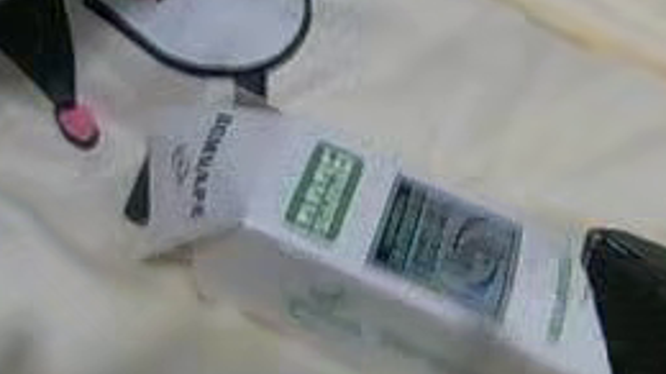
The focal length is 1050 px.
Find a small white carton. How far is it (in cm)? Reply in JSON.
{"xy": [457, 300], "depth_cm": 16.8}
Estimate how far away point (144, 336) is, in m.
0.19
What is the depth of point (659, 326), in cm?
9.6
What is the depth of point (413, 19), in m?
0.23
